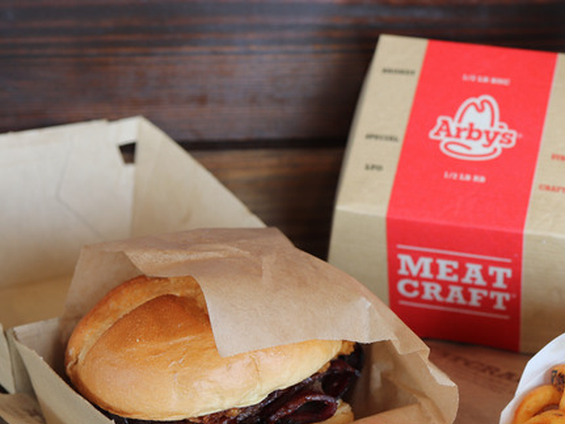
How far into the scene is the spot at (331, 127), counting from the camera?
A: 234 centimetres B: 64 centimetres C: 34 centimetres D: 123 centimetres
B
For the log: distance between the spot at (493, 116) and the cardboard sandwich box @ (488, 190)?
A: 3 centimetres B: 2 centimetres C: 5 centimetres
A
checking depth order, the cardboard sandwich box @ (488, 190) or the burger sandwich @ (199, 383) nearer the camera?
A: the cardboard sandwich box B: the burger sandwich
B
Give the depth of the spot at (46, 126) relative to the camera.
A: 62 centimetres B: 37 centimetres
A
